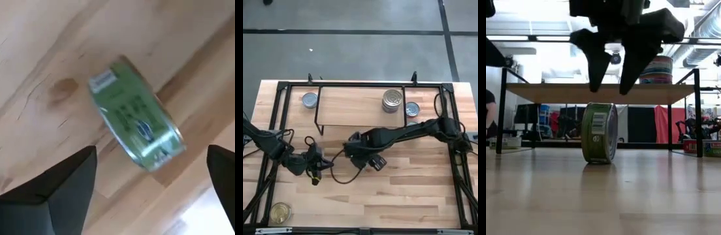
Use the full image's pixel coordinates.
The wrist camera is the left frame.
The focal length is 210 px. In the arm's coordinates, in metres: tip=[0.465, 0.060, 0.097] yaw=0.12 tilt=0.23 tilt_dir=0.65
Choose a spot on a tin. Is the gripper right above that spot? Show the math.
Tin: at (137, 127)
Going straight down, the gripper lands at: (146, 142)
Error right in the image: about -0.006 m
Error up in the image: about 0.010 m
Image right, in the arm's axes = (cos(yaw), sin(yaw)) = (cos(0.12), sin(0.12)) = (0.993, 0.120)
Image up, in the arm's axes = (-sin(yaw), cos(yaw)) = (-0.120, 0.993)
Move = error right * image right + error up * image up = -0.006 * (0.993, 0.120) + 0.010 * (-0.120, 0.993) = (-0.007, 0.009) m
Goal = tip + move = (0.465, 0.060) + (-0.007, 0.009) = (0.458, 0.069) m
Distance to move = sqrt((-0.007)^2 + 0.009^2) = 0.011 m
Lined up (within 0.02 m)? 0.011 < 0.02, so yes
